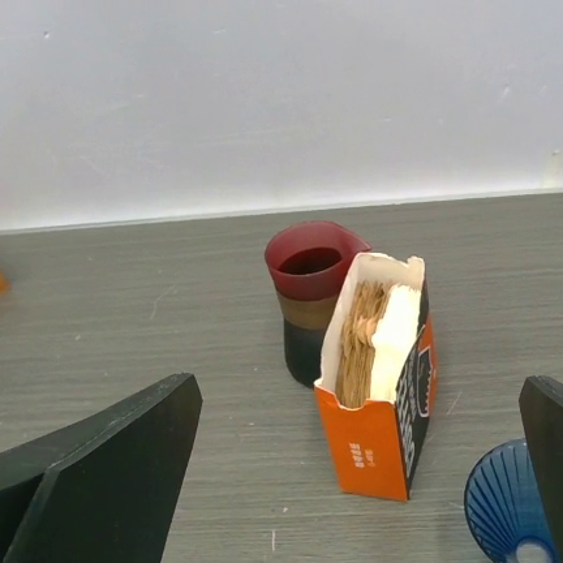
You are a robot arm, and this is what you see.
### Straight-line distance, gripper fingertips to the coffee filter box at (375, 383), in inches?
8 inches.

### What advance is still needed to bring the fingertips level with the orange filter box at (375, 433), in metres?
0.09 metres.

